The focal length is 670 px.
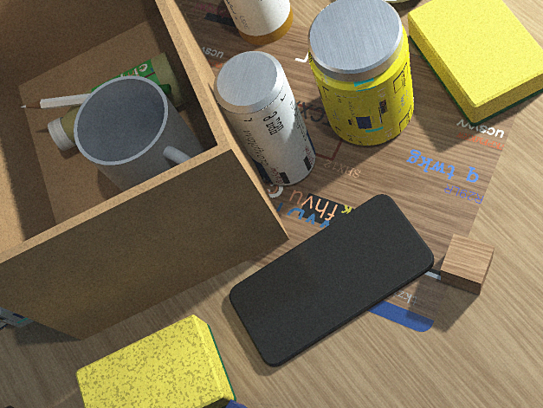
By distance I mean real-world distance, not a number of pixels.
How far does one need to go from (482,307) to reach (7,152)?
426 mm

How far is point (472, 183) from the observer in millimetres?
554

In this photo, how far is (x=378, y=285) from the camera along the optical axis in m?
0.532

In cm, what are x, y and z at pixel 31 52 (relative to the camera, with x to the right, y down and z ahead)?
(-24.2, -15.3, 68.2)

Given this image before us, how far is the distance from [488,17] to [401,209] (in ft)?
0.587

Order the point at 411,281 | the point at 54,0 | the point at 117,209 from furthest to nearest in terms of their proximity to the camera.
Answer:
1. the point at 54,0
2. the point at 411,281
3. the point at 117,209

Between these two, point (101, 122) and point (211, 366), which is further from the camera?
point (101, 122)

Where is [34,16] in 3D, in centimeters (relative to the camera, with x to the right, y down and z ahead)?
(-22.7, -17.9, 64.7)

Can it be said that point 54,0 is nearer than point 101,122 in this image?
No

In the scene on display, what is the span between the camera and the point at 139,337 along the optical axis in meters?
0.573

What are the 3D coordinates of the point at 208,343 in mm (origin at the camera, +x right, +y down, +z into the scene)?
(-49, 109, 528)

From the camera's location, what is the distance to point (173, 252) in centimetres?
51.1

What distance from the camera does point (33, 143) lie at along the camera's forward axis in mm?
676

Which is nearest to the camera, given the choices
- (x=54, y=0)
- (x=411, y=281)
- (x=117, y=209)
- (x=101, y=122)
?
(x=117, y=209)

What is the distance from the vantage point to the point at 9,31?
25.60 inches

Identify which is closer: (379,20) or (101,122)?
(379,20)

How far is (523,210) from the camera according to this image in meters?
0.536

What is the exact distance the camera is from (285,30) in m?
0.655

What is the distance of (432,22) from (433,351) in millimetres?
278

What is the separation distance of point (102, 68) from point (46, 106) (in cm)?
9.9

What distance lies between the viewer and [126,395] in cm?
51.8

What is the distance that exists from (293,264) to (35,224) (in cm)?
22.7

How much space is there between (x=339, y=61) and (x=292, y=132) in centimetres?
6.6
